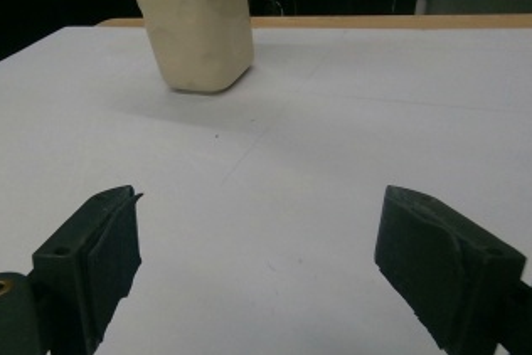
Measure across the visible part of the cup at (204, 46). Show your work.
Real span ≈ 9.7 cm
Edge pixels: (152, 46), (253, 46)
Span in the image = 253 - 152 = 101 px
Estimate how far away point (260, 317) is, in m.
0.178
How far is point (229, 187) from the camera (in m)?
0.251
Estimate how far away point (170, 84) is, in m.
0.370
